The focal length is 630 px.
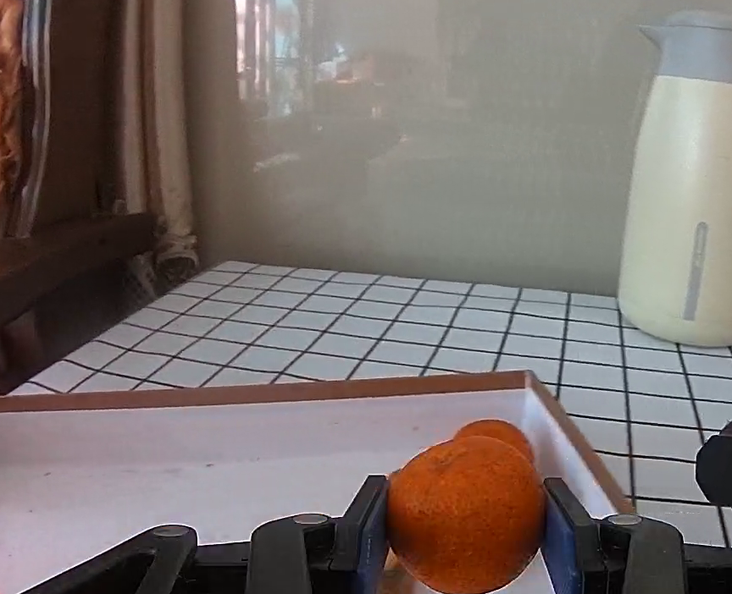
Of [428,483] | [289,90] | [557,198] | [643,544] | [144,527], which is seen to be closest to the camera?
[643,544]

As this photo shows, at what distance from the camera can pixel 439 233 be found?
66.5 cm

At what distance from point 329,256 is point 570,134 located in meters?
0.296

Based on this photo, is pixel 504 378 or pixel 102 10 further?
pixel 102 10

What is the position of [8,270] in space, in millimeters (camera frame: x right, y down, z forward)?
(-312, -28, 488)

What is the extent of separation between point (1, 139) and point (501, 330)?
54.0 centimetres

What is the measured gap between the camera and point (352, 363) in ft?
1.533

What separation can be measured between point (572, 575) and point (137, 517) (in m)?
0.260

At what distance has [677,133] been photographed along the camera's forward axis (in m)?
0.437

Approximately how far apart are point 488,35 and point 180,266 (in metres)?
0.437

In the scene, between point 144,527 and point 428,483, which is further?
point 144,527

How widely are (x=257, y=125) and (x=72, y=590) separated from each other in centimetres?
67.3

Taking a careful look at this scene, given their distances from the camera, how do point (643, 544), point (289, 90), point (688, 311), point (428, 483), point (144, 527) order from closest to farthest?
1. point (643, 544)
2. point (428, 483)
3. point (144, 527)
4. point (688, 311)
5. point (289, 90)

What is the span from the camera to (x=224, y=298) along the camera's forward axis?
1.994 feet

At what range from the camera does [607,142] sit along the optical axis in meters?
0.577

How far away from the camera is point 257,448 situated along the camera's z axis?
0.340 m

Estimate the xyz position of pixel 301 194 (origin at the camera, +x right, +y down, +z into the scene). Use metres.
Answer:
(-0.074, -0.115, 0.707)

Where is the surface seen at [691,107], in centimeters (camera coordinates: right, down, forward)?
(24.4, -15.1, 42.6)

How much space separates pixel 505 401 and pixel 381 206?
0.378m

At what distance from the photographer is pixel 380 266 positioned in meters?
0.699

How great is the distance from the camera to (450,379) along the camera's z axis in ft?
1.109

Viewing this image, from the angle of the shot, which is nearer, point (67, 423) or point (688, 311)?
point (67, 423)

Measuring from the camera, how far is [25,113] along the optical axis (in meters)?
0.578
